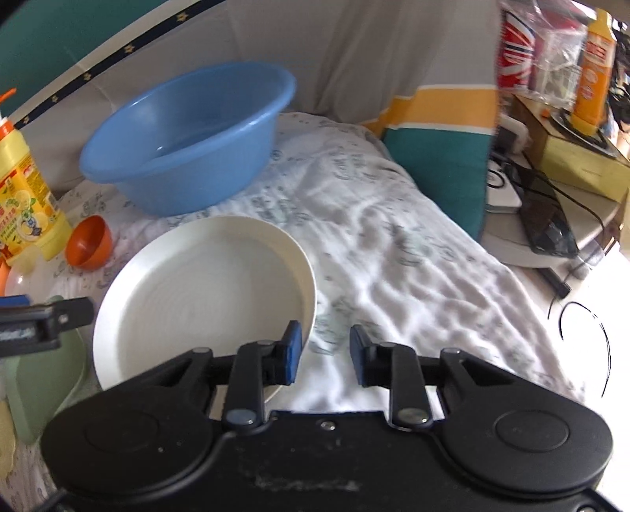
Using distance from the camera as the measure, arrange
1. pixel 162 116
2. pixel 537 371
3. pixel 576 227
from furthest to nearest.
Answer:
pixel 162 116, pixel 576 227, pixel 537 371

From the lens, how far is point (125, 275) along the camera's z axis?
0.187 metres

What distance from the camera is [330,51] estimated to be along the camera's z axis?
1.180 ft

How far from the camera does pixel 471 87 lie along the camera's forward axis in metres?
0.263

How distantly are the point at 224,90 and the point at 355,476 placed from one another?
45.7cm

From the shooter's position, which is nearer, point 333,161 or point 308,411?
point 308,411

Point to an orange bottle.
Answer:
(592, 62)

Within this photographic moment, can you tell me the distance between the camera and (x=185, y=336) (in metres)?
0.175

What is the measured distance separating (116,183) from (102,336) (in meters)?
0.137

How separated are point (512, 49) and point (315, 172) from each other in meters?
0.539

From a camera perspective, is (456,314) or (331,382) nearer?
(331,382)

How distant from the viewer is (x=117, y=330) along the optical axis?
0.545ft

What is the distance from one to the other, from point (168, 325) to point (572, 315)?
92.6cm

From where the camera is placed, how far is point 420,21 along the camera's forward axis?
0.974 feet

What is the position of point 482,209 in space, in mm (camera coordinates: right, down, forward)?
(179, -59, 300)

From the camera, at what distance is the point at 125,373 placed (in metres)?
0.148

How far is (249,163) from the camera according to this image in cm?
28.7

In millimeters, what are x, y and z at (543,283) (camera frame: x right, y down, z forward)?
(623, 67, 669)

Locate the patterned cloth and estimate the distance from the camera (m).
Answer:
(394, 252), 0.230 m
